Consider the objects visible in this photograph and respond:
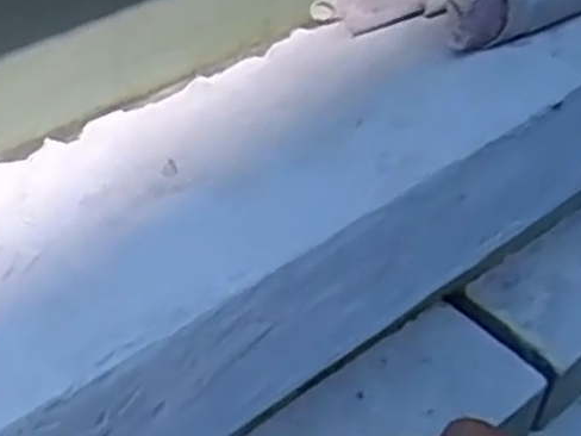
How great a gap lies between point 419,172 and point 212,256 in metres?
0.082

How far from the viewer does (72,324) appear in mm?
269

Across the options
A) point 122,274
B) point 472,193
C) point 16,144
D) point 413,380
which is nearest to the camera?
point 122,274

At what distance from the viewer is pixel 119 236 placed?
0.295 meters

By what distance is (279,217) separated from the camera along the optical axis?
305mm

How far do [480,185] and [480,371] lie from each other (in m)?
0.279

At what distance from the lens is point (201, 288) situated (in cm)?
28.0

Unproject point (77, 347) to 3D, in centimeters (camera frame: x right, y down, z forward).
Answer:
(-5.9, 3.6, 26.3)

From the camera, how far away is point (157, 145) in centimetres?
32.6

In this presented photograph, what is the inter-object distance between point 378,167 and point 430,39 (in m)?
0.077

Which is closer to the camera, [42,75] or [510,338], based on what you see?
[42,75]

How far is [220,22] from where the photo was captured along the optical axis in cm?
34.8

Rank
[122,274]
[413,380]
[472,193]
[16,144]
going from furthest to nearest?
[413,380], [472,193], [16,144], [122,274]

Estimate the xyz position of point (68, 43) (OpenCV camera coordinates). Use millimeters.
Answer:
(-73, -57, 308)

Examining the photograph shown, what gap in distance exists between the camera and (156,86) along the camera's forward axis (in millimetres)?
344

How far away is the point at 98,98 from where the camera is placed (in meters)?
0.329

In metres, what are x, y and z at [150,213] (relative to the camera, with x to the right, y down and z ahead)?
(-0.045, -0.001, 0.303)

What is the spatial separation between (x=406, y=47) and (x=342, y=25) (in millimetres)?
27

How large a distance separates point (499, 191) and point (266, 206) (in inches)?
4.31

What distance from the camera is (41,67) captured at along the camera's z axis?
306mm

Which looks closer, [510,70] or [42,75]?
[42,75]

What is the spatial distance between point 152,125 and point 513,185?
14.4cm
